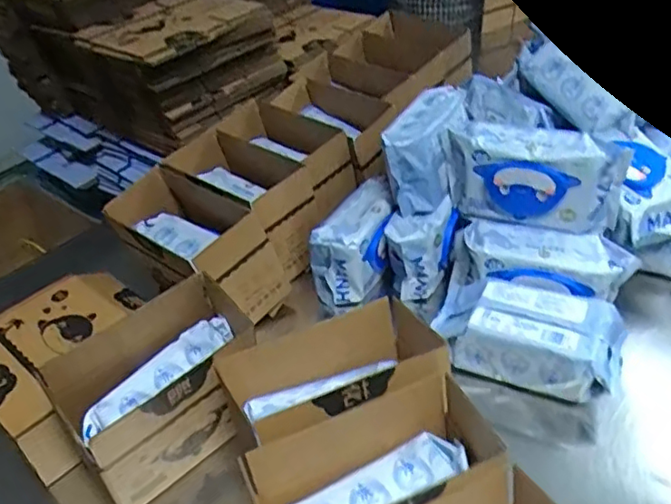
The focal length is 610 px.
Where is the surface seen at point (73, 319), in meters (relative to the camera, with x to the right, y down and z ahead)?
(-0.313, 0.081, 0.734)

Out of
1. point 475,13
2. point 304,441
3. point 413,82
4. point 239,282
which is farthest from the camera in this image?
point 475,13

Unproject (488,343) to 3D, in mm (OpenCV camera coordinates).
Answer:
(172, 103, 692)

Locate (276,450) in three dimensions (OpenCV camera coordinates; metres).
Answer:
(-0.049, 0.163, 0.502)

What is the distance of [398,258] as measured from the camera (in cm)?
83.0

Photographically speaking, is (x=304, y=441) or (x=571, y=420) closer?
(x=304, y=441)

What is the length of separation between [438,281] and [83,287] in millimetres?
461

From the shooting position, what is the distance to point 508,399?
73.2 cm

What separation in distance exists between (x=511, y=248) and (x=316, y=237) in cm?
24.6

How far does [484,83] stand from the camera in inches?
38.71

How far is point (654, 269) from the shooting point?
830 millimetres

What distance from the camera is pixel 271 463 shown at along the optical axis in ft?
1.65

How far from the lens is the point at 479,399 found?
737 millimetres

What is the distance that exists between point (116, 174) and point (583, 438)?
108.7 centimetres

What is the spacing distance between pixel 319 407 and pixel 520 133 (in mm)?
459

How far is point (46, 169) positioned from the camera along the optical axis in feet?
5.12

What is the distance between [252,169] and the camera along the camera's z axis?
3.307 feet

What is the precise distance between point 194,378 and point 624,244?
0.54m

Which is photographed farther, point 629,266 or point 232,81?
point 232,81

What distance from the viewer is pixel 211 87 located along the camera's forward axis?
45.46 inches

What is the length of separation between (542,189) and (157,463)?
53.3 centimetres

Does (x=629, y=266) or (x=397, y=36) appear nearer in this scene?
(x=629, y=266)

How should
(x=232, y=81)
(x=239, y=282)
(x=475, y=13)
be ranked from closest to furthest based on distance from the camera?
1. (x=239, y=282)
2. (x=232, y=81)
3. (x=475, y=13)
